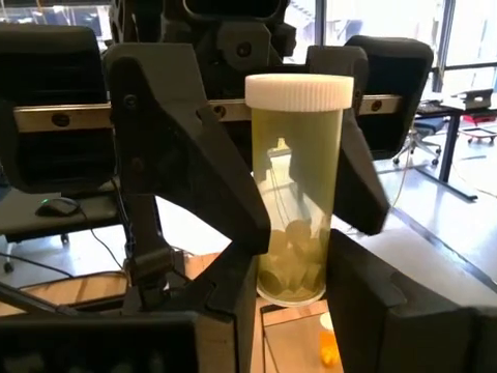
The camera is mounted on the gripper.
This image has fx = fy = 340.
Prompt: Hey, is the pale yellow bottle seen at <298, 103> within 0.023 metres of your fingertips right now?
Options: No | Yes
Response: No

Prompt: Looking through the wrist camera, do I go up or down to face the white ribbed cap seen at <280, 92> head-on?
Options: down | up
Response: up

